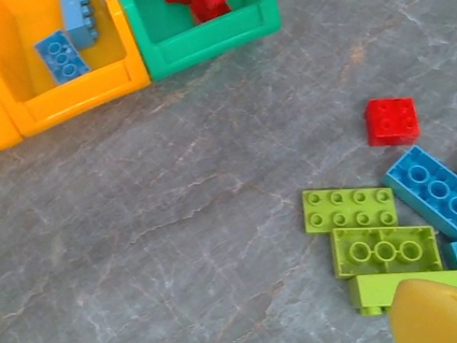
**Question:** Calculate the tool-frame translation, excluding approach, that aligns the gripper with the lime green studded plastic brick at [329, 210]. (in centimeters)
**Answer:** right by 10.9cm / down by 10.8cm

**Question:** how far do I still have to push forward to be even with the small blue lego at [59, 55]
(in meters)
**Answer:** 0.320m

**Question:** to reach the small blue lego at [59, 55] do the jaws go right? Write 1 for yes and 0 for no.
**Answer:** 0

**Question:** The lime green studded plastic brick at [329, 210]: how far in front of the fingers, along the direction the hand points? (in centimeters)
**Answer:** 19.0cm

